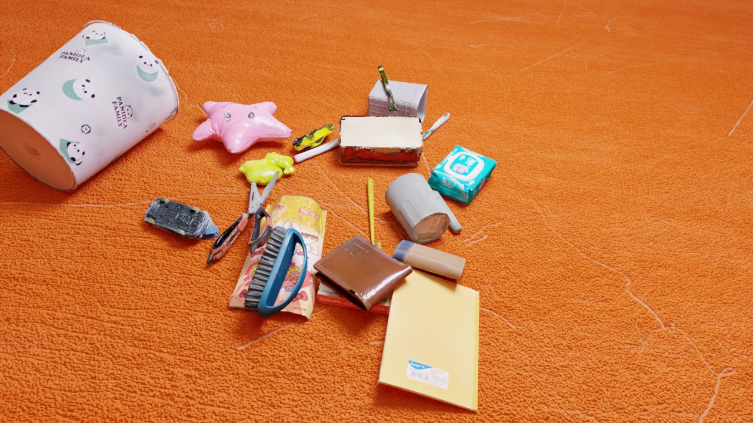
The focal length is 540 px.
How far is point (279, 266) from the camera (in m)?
0.777
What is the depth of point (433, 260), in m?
0.872
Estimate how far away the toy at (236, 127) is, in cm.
109.9
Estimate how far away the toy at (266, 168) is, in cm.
104.7
